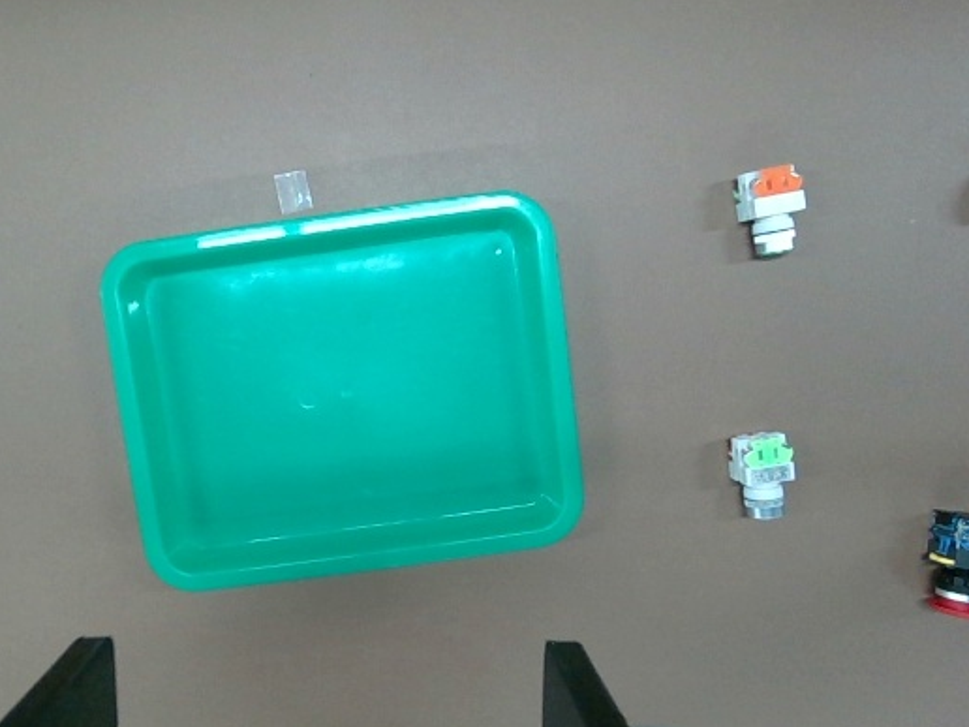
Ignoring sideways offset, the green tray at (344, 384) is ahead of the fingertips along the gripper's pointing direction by 405 mm.
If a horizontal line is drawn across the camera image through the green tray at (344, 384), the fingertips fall below it.
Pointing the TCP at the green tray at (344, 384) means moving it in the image up.
